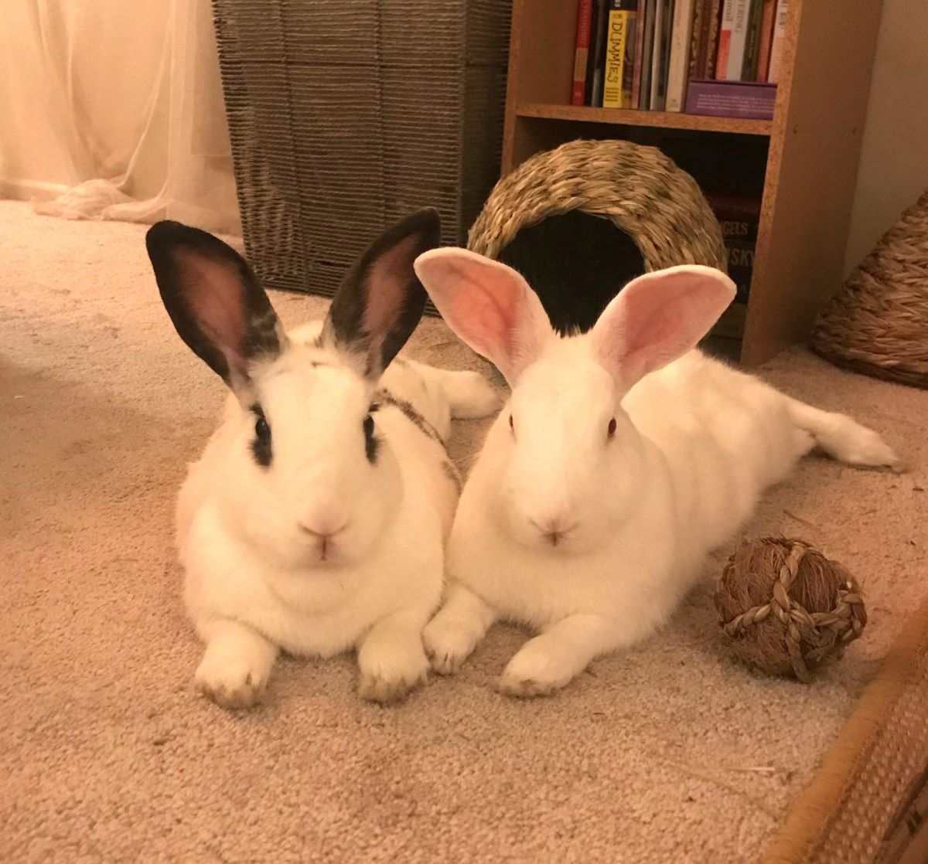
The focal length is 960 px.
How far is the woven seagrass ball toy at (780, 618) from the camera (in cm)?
108.6
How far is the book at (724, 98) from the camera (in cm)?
221.7
